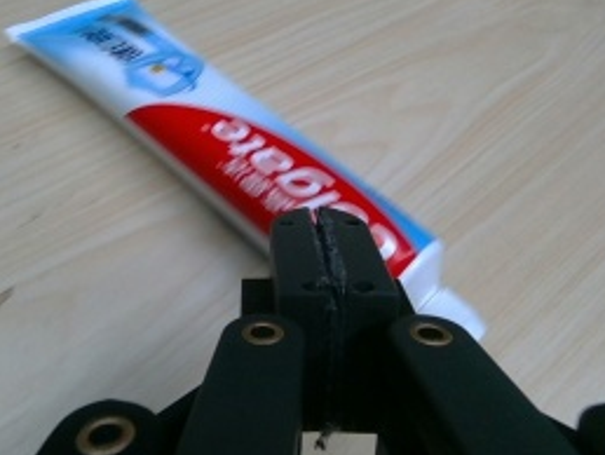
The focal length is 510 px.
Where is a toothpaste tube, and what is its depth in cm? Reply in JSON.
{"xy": [249, 163], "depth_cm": 16.3}
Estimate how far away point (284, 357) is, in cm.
6.7
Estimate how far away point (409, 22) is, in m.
0.258
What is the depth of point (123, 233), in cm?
17.8
